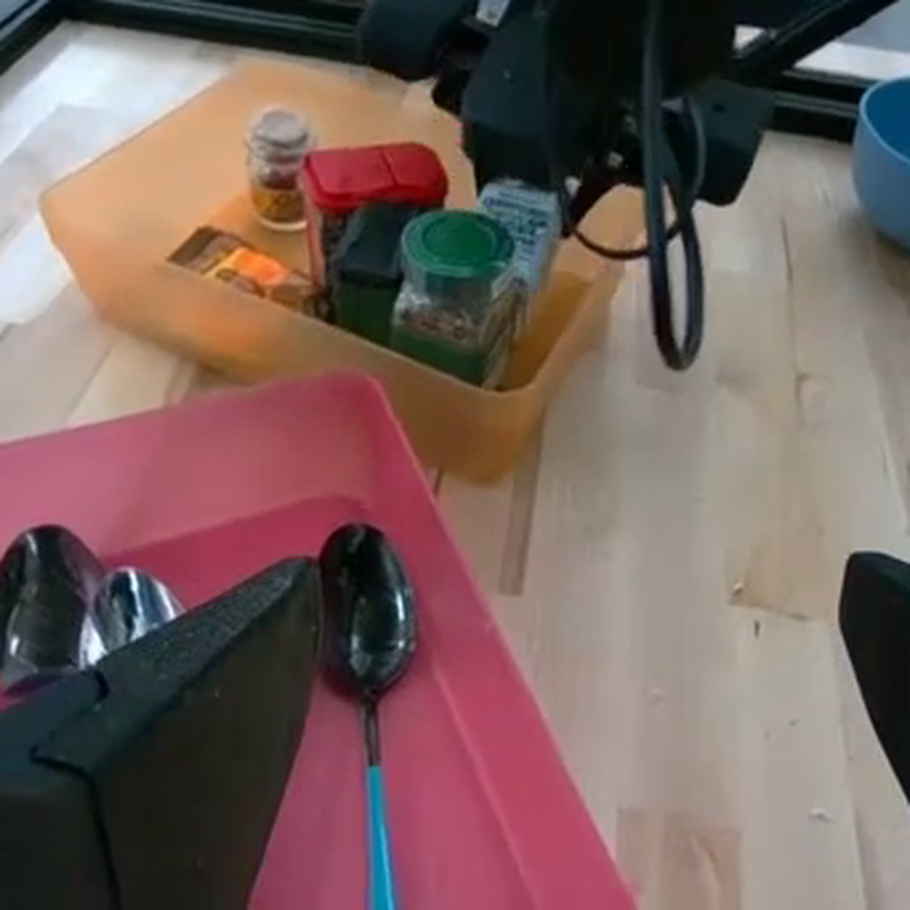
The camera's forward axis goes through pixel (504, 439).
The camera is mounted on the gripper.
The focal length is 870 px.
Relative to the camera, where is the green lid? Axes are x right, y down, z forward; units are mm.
(-18, -75, 338)
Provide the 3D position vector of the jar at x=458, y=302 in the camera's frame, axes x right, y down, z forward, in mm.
(-18, -53, 334)
